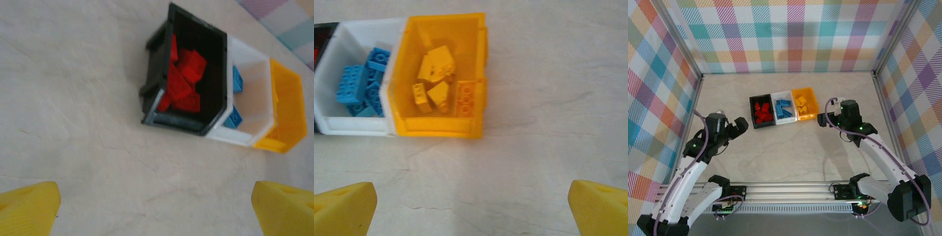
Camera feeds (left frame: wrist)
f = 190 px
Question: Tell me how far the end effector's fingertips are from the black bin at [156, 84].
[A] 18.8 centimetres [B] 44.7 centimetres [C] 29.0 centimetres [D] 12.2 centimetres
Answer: [A]

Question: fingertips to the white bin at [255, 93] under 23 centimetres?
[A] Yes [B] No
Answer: [B]

